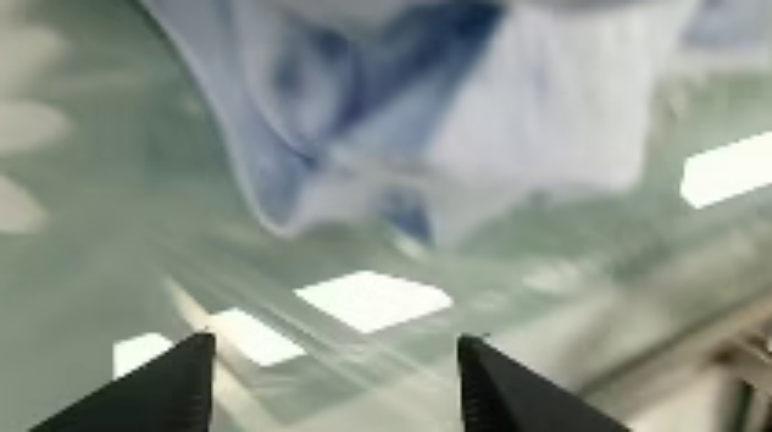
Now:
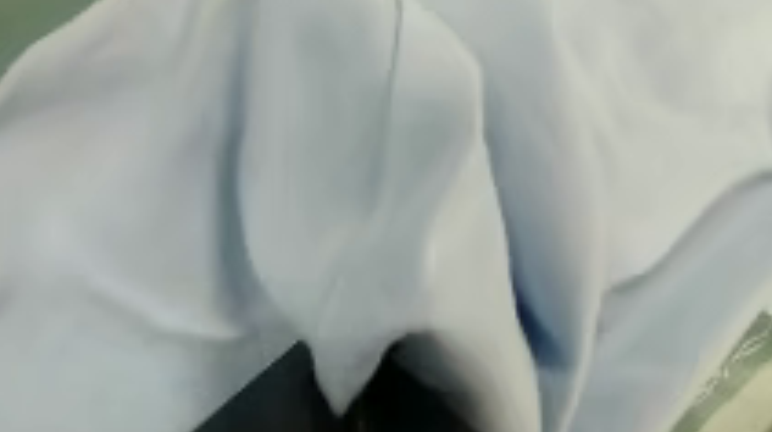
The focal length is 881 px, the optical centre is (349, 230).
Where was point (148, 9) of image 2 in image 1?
out of view
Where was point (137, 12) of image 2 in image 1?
out of view
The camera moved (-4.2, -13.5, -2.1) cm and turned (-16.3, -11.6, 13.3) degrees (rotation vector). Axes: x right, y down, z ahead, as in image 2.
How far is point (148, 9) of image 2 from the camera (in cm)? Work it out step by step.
Match in image 1: out of view, so can't triangulate
Estimated depth: about 16.4 cm
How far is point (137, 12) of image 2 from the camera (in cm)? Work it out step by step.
Match in image 1: out of view, so can't triangulate
Estimated depth: about 16.4 cm
